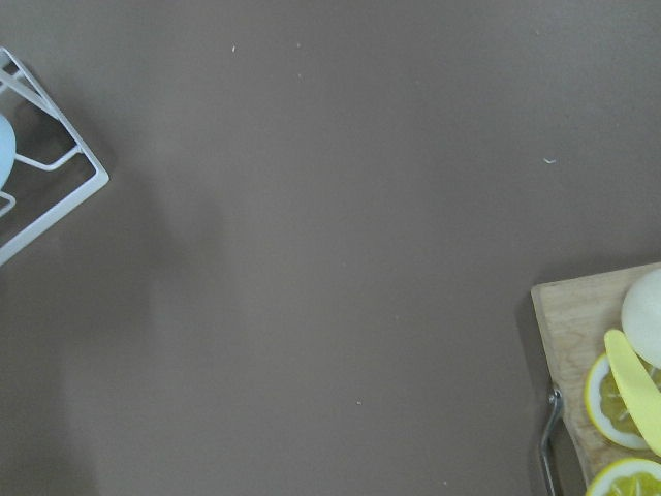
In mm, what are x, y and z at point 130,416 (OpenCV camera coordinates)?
(-128, 106, 307)

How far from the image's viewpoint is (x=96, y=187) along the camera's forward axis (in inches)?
13.10

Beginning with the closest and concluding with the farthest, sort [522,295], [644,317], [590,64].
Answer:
[644,317] < [522,295] < [590,64]

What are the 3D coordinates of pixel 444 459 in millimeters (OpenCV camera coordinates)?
(69, 126, 291)

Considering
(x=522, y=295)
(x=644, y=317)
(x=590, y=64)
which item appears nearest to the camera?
(x=644, y=317)

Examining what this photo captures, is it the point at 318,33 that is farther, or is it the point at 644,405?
the point at 318,33

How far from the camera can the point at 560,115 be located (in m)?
0.322

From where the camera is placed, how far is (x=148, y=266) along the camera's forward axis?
1.060 ft

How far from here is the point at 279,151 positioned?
0.330 meters

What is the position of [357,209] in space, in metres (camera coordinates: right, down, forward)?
(0.018, -0.028, 0.320)

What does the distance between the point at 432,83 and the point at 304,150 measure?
10.0cm

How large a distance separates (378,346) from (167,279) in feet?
0.479

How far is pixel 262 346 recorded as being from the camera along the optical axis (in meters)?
0.309

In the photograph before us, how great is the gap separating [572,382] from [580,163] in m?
0.141

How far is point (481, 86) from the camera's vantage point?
1.079 feet

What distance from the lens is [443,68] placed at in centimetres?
33.3

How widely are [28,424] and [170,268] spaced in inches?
5.32

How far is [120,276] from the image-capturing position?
0.323 m

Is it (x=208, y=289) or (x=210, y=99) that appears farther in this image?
(x=210, y=99)

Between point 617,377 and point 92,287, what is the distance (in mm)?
329

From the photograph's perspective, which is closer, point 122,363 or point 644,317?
point 644,317

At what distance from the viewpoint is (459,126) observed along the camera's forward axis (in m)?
0.325

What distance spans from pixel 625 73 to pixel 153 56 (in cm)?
33.0
